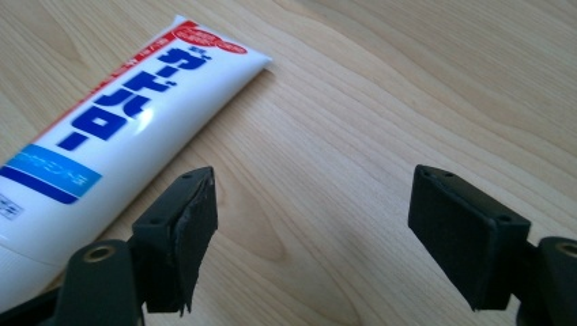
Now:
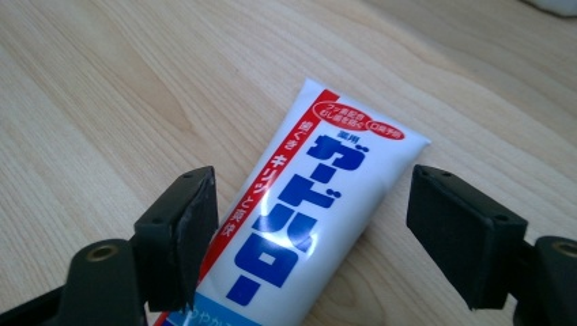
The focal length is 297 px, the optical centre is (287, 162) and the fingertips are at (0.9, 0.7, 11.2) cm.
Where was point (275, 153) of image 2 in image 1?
[130, 58]
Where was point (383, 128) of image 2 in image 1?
[229, 46]
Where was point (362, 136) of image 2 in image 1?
[209, 50]
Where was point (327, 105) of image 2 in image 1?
[185, 29]
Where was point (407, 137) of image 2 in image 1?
[250, 53]
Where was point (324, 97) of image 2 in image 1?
[185, 24]
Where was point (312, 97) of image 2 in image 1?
[175, 25]
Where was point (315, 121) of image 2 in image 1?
[171, 39]
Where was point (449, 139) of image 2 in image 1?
[297, 64]
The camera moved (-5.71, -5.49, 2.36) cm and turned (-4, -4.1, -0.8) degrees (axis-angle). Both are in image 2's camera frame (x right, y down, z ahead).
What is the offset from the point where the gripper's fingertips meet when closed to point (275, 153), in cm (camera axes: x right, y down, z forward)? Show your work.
Same point in image 1: (130, 58)
Lens distortion: small
Without the rotation = (130, 58) rotated by (4, 4.1, 0.8) degrees = (154, 36)
Shift in x = 154 - 275 = -121 px
Pixels from centre = 154 - 287 = -133 px
Depth = (focal length * move right - pixels from centre * move ahead) / shift = (297 * (-5.71) - (-133) * 2.36) / (-121) = (-1695.87 - (-313.88)) / (-121) = -1381.99 / (-121) = 11.4 cm
Right of the camera = (x - centre x) * depth / focal length = (275 - 287) * 11.4 / 297 = -0.5 cm
Down from the camera = (y - centre y) * depth / focal length = (153 - 162) * 11.4 / 297 = -0.3 cm
From the fingertips = (right, down, depth) - fingertips = (-0.5, -0.3, 11.4) - (0.9, 0.7, 11.2) = (-1.4, -1.0, 0.2) cm
Between the fingers? maybe
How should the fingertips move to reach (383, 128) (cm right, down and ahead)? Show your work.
Same point in image 1: (229, 46)
Lens distortion: small
Without the rotation = (229, 46) rotated by (4, 4.1, 0.8) degrees = (251, 22)
Shift in x = 251 - 383 = -132 px
Pixels from centre = 251 - 287 = -36 px
Depth = (focal length * move right - pixels from centre * move ahead) / shift = (297 * (-5.71) - (-36) * 2.36) / (-132) = (-1695.87 - (-84.96)) / (-132) = -1610.91 / (-132) = 12.2 cm
Right of the camera = (x - centre x) * depth / focal length = (383 - 287) * 12.2 / 297 = 3.9 cm
Down from the camera = (y - centre y) * depth / focal length = (128 - 162) * 12.2 / 297 = -1.4 cm
From the fingertips = (right, down, depth) - fingertips = (3.9, -1.4, 12.2) - (0.9, 0.7, 11.2) = (3.0, -2.1, 1.0) cm
Between the fingers? no
